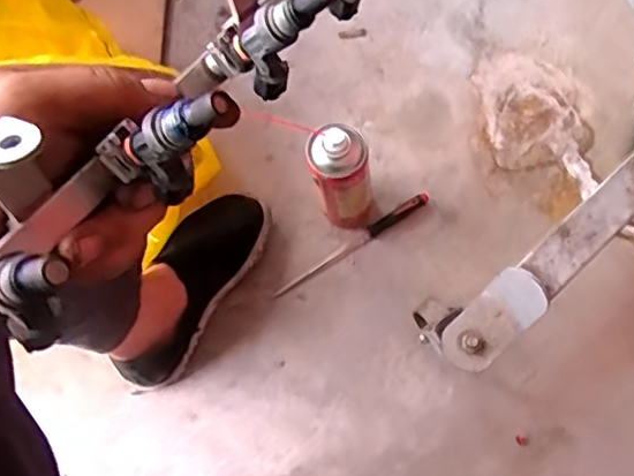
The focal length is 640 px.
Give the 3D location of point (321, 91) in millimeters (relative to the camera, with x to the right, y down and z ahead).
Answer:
(9, -190, 868)

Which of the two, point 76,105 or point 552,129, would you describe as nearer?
point 76,105

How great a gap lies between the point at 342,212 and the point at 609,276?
0.338m

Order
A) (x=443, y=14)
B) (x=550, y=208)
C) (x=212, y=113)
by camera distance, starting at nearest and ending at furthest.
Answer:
1. (x=212, y=113)
2. (x=550, y=208)
3. (x=443, y=14)

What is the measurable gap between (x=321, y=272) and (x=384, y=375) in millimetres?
149

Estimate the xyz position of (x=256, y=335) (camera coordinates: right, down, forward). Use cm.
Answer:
(-7.1, 12.1, 78.5)

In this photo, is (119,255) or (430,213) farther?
(430,213)

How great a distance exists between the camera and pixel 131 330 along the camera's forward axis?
69.3 centimetres

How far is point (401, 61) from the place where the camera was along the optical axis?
0.882m

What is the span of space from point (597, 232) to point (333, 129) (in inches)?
11.50

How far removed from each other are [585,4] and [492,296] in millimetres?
487

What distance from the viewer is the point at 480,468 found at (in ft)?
2.321

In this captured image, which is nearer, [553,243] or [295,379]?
[553,243]

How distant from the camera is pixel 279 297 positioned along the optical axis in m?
0.793

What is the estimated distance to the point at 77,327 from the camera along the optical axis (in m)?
0.596

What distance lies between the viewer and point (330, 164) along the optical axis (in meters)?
0.677

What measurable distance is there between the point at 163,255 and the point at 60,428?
238 millimetres

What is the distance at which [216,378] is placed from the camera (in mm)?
774

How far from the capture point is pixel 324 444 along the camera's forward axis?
727 mm

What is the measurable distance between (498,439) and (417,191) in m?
0.322

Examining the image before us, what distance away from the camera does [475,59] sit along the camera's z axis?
876mm

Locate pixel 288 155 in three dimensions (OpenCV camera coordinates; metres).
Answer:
(-0.033, -0.106, 0.858)

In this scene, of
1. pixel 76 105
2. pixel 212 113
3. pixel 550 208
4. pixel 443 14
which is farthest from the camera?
pixel 443 14
